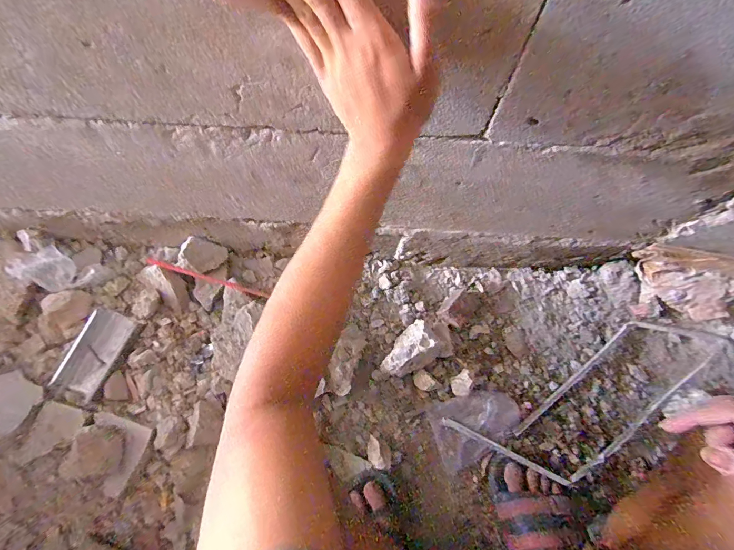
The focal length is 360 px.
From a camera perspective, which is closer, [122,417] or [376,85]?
[376,85]

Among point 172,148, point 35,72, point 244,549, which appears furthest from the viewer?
point 172,148

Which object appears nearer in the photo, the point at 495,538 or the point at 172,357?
the point at 495,538

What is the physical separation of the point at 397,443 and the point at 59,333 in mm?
619

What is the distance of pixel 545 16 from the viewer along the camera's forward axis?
0.895 ft

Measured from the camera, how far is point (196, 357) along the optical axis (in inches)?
24.83

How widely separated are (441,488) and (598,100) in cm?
57.9

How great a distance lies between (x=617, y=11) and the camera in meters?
0.27

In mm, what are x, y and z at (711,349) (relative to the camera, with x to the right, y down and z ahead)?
(626, 135, 650)

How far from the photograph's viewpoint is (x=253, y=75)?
1.075 ft

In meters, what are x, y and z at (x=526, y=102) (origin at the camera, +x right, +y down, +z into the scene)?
(0.154, -0.167, 0.346)

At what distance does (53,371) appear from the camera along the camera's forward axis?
0.61 metres

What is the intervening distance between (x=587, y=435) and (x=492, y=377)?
7.06 inches

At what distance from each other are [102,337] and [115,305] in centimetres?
5.8

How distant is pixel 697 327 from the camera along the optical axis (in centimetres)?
65.0

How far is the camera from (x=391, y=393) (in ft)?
2.13

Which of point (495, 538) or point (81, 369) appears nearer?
point (495, 538)

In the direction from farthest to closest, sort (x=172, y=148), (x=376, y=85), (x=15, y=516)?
(x=15, y=516), (x=172, y=148), (x=376, y=85)

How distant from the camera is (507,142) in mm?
391

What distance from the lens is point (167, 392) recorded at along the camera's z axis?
0.60 m

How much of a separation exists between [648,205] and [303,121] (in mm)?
490

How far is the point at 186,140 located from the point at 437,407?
564mm

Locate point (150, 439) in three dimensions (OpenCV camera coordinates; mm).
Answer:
(-346, 263, 571)
